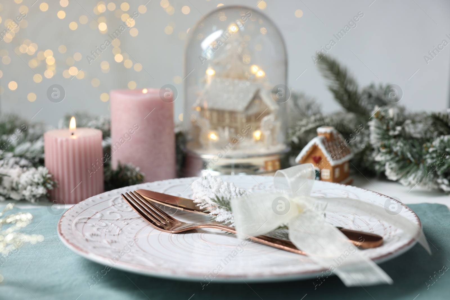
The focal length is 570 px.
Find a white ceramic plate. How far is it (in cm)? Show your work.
Pixel: (211, 248)
Edges: (60, 237), (414, 240)
Size in the image = √((414 - 60)² + (240 - 237)²) = 354 px
Actual size ≈ 24.5 cm
Depth = focal length × actual size / size in the image = 570 × 24.5 / 354 = 39.4 cm
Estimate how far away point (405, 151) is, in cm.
57.4
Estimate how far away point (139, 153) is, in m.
0.601
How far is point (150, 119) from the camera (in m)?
0.599
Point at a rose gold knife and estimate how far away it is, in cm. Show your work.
Pixel: (192, 207)
Edges: (134, 191), (381, 241)
Size in the image = √((381 - 134)² + (241 - 191)²) = 252 px
Actual size ≈ 20.4 cm
Depth = focal length × actual size / size in the image = 570 × 20.4 / 252 = 46.1 cm
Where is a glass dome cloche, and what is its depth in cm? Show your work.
Pixel: (235, 94)
Edges: (233, 173), (236, 6)
Size in the image = √((236 - 233)² + (173 - 6)²) = 167 px
Actual size ≈ 19.2 cm
Depth = focal length × actual size / size in the image = 570 × 19.2 / 167 = 65.5 cm
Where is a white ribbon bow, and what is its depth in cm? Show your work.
Pixel: (316, 224)
Edges: (232, 198), (431, 252)
Size in the image = √((431 - 232)² + (252 - 198)²) = 206 px
Actual size ≈ 13.9 cm
Depth = focal length × actual size / size in the image = 570 × 13.9 / 206 = 38.5 cm
